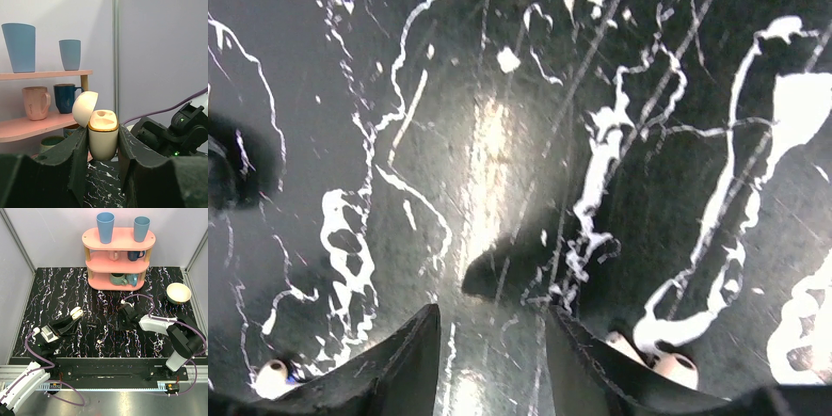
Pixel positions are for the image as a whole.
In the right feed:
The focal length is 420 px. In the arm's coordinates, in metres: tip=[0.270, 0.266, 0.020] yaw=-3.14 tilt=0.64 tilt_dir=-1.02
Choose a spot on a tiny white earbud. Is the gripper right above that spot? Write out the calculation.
Tiny white earbud: pixel (274, 377)
Spot straight below the gripper: (499, 302)
Offset right in the picture ≈ -0.119 m
Offset up in the picture ≈ -0.058 m
Picture right, in the arm's axes = (cos(yaw), sin(yaw)) = (cos(-3.14), sin(-3.14)) = (-1.000, -0.002)
Picture up, in the arm's axes = (-sin(yaw), cos(yaw)) = (0.002, -1.000)
Move = offset right * picture right + offset up * picture up = -0.119 * (-1.000, -0.002) + (-0.058) * (0.002, -1.000) = (0.119, 0.058) m
Goal = tip + move = (0.270, 0.266) + (0.119, 0.058) = (0.389, 0.324) m
Length of the move = sqrt(0.119^2 + 0.058^2) = 0.132 m
Lined up (within 0.02 m)? 0.132 >= 0.02, so no
